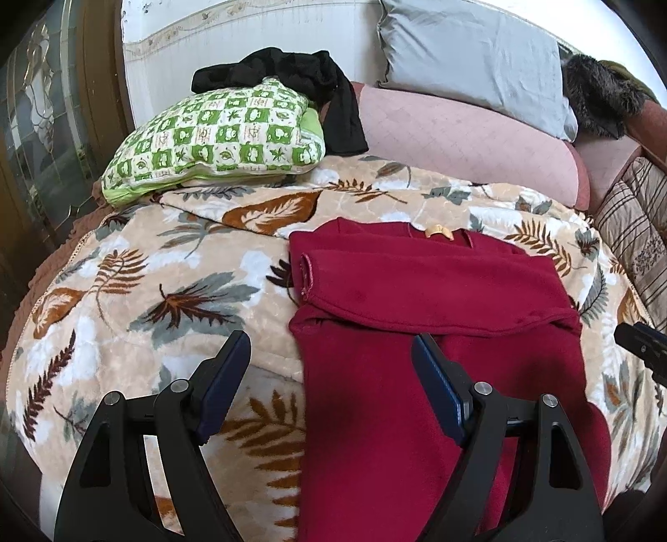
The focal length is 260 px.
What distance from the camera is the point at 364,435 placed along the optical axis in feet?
0.570

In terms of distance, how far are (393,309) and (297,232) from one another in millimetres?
157

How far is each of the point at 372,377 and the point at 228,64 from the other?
65.8cm

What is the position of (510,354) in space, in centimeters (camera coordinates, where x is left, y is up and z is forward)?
(-19.8, -8.9, 21.9)

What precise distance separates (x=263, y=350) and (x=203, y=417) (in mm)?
176

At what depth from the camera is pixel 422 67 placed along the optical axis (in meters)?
0.458

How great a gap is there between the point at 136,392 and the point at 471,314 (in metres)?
0.365

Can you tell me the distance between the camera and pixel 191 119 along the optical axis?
0.372 meters

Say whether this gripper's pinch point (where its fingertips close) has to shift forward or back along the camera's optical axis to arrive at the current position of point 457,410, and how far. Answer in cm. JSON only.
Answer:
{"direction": "back", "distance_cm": 6.6}

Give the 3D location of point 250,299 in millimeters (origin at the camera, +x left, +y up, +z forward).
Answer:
(90, -31, 281)

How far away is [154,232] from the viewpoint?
38.5cm

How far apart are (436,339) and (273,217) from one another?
28.7cm

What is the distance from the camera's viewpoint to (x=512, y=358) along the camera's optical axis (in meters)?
0.215

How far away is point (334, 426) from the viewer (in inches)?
7.03

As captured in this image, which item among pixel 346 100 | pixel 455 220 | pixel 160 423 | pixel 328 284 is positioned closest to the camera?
pixel 160 423

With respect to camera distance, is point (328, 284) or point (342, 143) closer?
point (328, 284)

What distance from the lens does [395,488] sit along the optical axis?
140 millimetres

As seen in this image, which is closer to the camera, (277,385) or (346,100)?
(277,385)

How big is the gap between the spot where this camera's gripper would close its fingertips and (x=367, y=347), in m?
0.112

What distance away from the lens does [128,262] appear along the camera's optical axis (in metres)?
0.314

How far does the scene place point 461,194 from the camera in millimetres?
474

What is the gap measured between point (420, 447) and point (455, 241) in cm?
30.4

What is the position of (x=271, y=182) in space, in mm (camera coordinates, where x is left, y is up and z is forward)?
(118, 182, 486)

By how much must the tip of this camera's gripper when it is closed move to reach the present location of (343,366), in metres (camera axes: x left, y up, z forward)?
(-0.012, -0.048, 0.085)

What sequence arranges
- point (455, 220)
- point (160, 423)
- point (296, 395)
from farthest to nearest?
point (455, 220) → point (296, 395) → point (160, 423)

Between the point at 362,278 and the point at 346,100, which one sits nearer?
the point at 362,278

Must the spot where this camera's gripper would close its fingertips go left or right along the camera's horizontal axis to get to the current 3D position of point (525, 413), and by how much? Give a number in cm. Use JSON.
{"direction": "right", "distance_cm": 6.5}
